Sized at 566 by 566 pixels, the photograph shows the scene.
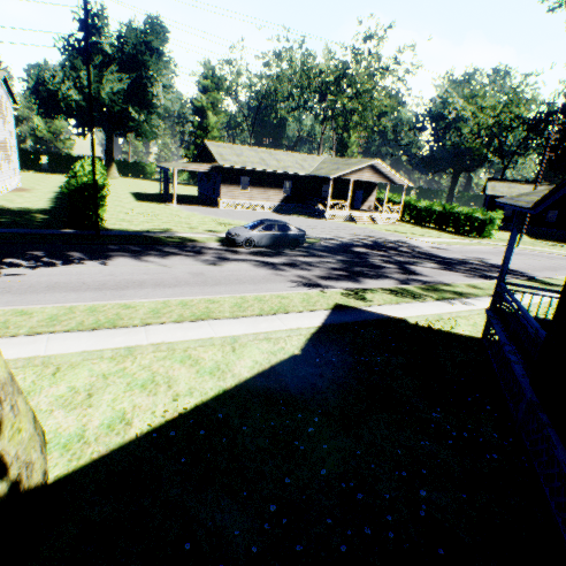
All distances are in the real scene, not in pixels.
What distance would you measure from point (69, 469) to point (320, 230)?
91.9 feet

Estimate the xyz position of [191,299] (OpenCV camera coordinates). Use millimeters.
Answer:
(-3134, 587, 12758)

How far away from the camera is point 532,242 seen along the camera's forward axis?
39075 mm

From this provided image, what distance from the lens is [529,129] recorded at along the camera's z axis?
2252 inches

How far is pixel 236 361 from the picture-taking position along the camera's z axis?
30.3ft

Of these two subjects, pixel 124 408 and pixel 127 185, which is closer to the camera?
pixel 124 408

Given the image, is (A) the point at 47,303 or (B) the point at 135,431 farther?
(A) the point at 47,303

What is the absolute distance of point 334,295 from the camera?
583 inches

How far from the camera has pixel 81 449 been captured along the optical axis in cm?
607

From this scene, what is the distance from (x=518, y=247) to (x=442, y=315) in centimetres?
2574

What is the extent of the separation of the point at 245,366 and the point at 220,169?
32.3m

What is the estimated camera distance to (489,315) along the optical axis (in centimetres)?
1123

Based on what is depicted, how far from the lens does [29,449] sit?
4881 millimetres

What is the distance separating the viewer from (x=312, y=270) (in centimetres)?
1851

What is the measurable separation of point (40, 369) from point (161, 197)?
3925 cm

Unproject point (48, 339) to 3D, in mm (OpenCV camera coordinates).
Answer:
(-5756, 1412, 9202)

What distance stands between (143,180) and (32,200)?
4091cm

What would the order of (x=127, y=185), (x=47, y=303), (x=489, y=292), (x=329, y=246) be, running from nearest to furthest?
(x=47, y=303) → (x=489, y=292) → (x=329, y=246) → (x=127, y=185)

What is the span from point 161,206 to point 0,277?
24211 mm

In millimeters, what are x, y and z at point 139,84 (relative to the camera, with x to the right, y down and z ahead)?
(-21745, -30178, 57188)

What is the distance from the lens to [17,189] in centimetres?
3752

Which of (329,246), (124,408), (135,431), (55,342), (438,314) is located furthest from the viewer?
(329,246)

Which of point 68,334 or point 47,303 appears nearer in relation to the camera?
point 68,334
